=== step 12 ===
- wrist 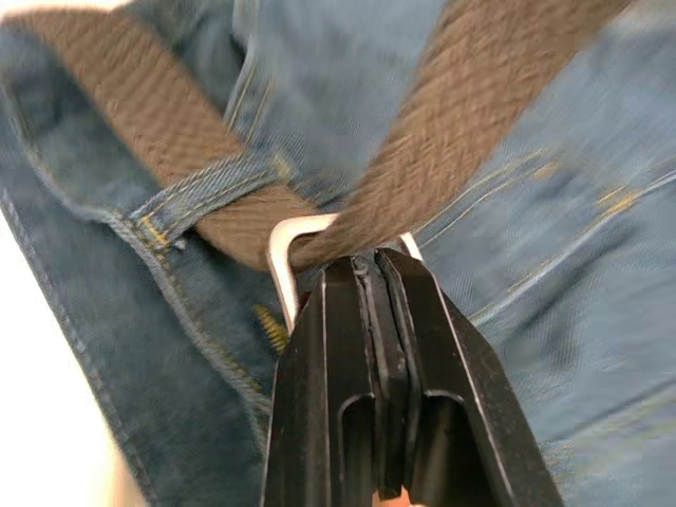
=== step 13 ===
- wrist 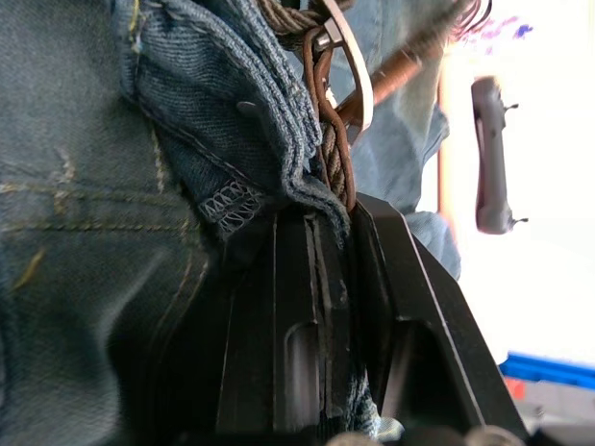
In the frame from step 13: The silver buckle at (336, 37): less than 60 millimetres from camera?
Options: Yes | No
No
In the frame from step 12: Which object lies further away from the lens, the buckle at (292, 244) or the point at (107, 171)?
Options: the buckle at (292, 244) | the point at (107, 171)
the point at (107, 171)
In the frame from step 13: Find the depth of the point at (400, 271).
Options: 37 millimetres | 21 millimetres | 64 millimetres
64 millimetres
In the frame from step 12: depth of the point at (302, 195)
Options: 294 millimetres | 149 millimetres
149 millimetres
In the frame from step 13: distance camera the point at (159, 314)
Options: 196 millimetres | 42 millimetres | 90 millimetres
90 millimetres
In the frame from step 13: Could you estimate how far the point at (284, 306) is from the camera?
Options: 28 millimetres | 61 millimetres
61 millimetres
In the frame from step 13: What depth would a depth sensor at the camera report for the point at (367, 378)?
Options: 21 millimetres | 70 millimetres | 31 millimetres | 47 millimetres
70 millimetres
